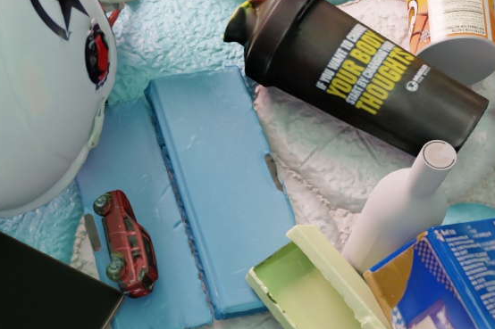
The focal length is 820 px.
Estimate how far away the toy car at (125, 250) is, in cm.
66.0
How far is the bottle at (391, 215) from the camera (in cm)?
59.5
